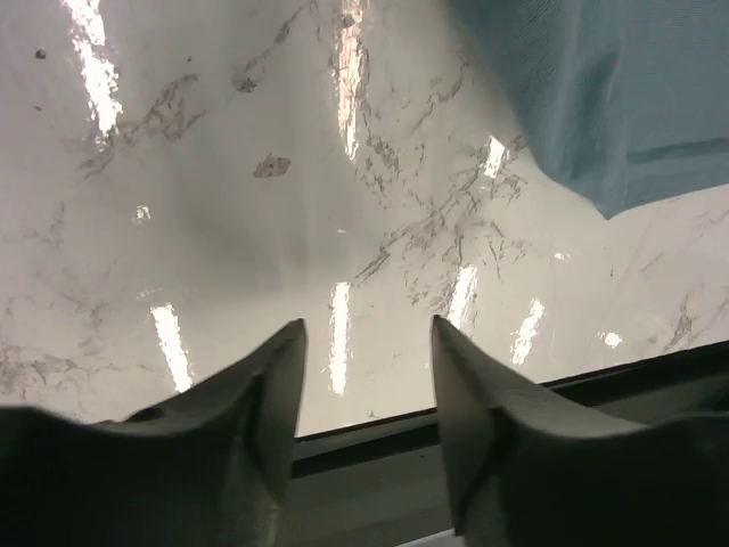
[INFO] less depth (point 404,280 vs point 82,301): Point 82,301.
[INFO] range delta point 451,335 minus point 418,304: -6 centimetres.
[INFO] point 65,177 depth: 12 centimetres.
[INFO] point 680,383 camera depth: 31 centimetres.
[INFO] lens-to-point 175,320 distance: 16 centimetres.
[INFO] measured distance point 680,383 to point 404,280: 26 centimetres.
